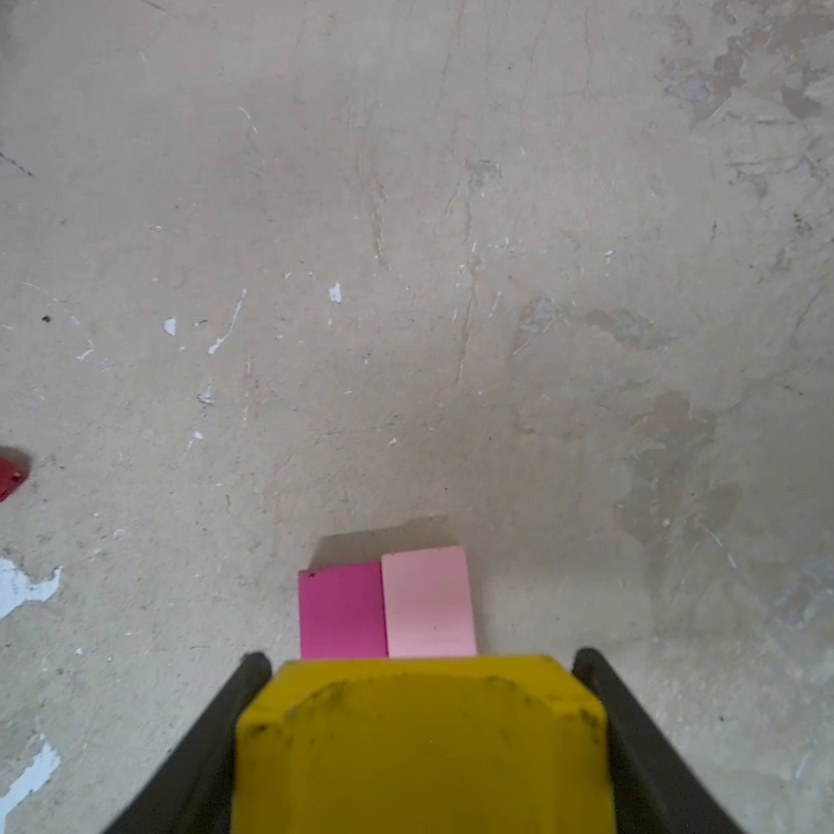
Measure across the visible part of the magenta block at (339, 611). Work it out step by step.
Actual span ≈ 2.9 cm
Edges: (299, 614), (384, 609)
Span in pixels = √((384 − 299)² + (614 − 609)²) = 85 px
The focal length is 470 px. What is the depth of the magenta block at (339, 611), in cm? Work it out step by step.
Depth = focal length × actual span ÷ span in pixels = 470 × 2.9 ÷ 85 = 16.0 cm
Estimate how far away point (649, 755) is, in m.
0.061
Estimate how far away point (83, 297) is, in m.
0.204
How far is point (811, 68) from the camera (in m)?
0.226
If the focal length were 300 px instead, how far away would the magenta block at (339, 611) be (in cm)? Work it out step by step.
Depth = focal length × actual span ÷ span in pixels = 300 × 2.9 ÷ 85 = 10.2 cm
